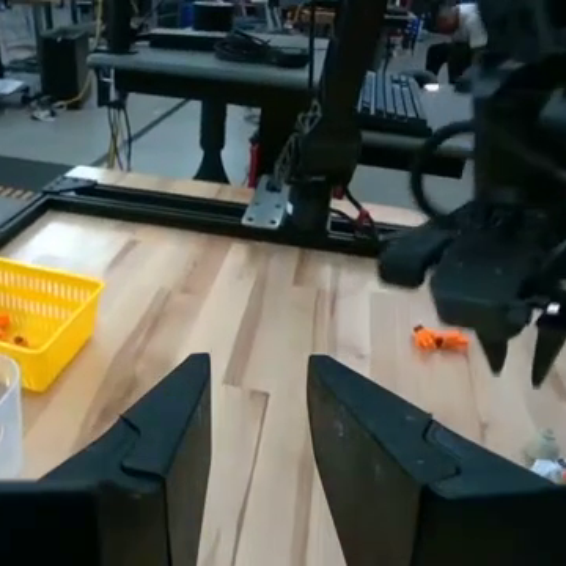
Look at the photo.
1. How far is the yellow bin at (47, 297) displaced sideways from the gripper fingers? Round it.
17 centimetres to the left
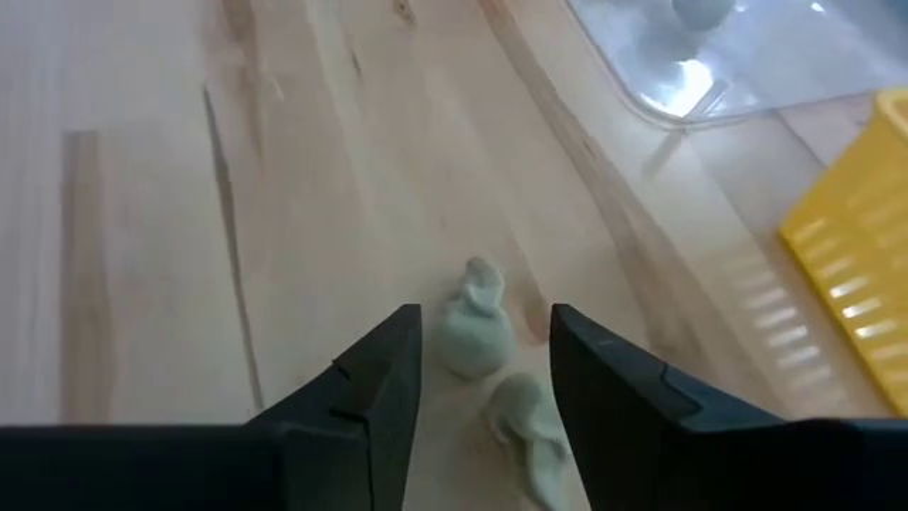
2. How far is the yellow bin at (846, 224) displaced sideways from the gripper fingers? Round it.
11 centimetres to the right
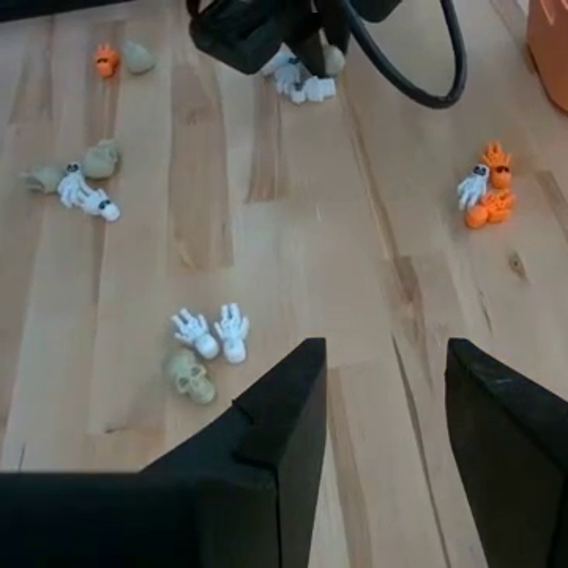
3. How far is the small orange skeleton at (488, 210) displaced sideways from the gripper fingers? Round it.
8 centimetres to the right
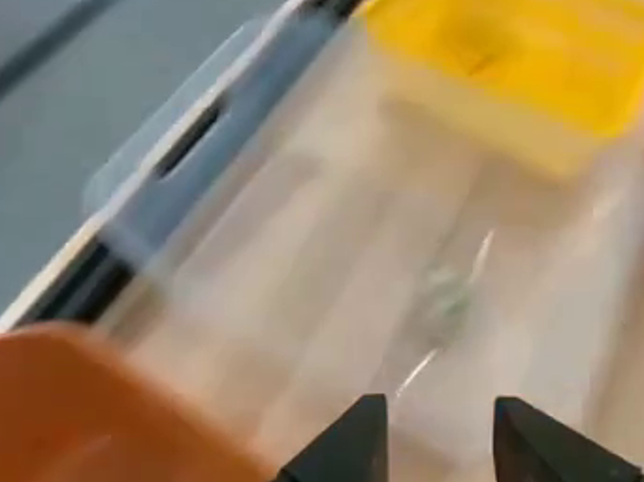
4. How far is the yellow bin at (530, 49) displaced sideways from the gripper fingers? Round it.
8 centimetres to the right
